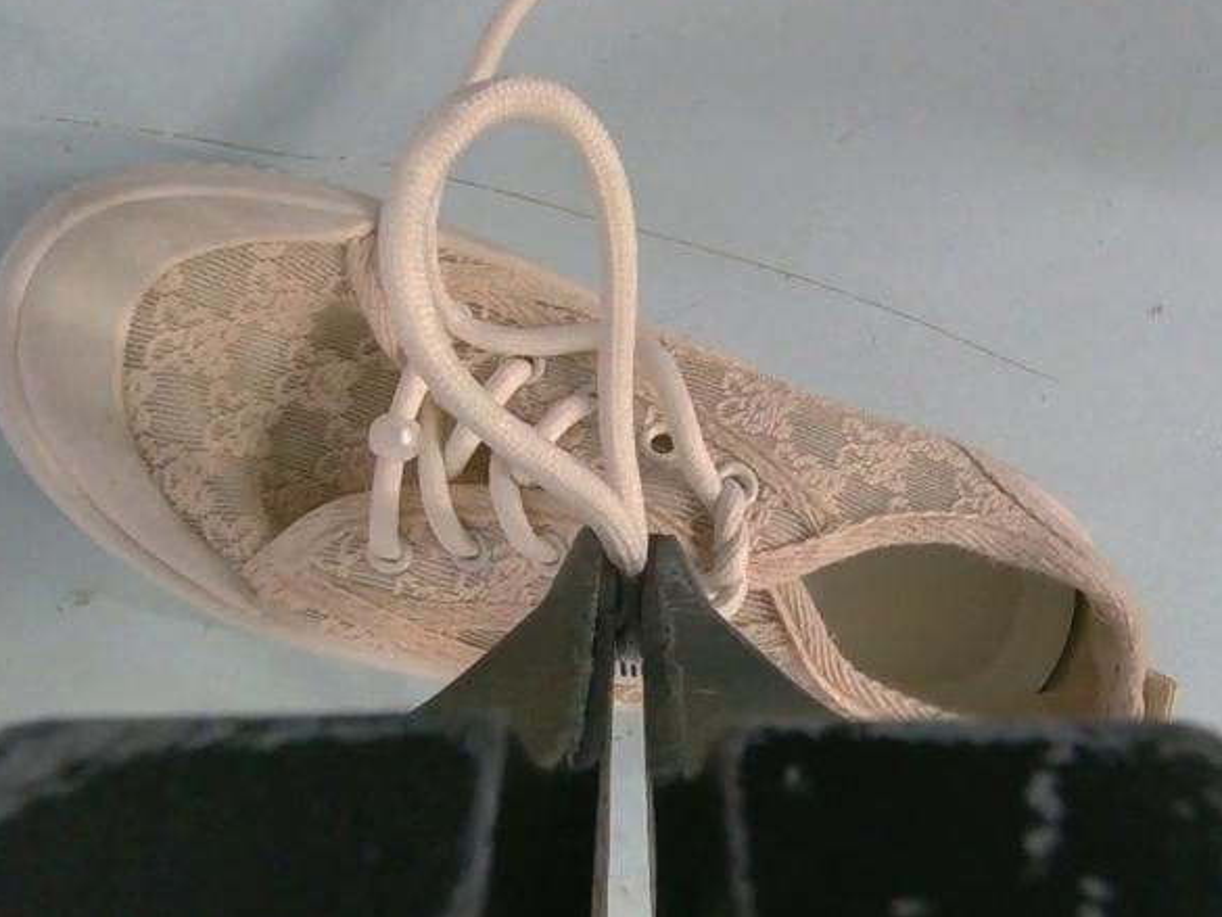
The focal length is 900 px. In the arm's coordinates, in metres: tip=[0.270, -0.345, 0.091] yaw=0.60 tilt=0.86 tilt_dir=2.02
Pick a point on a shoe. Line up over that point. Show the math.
Shoe: at (262, 341)
Going straight down, the gripper lands at: (584, 502)
Offset right in the image: about -0.068 m
Offset up in the image: about 0.038 m
Image right, in the arm's axes = (cos(yaw), sin(yaw)) = (cos(0.60), sin(0.60)) = (0.825, 0.565)
Image up, in the arm's axes = (-sin(yaw), cos(yaw)) = (-0.565, 0.825)
Move = offset right * image right + offset up * image up = -0.068 * (0.825, 0.565) + 0.038 * (-0.565, 0.825) = (-0.078, -0.007) m
New position = tip + move = (0.270, -0.345) + (-0.078, -0.007) = (0.192, -0.352) m
Length of the move = sqrt((-0.078)^2 + (-0.007)^2) = 0.078 m
Lined up before moving (within 0.02 m)? 0.078 >= 0.02, so no
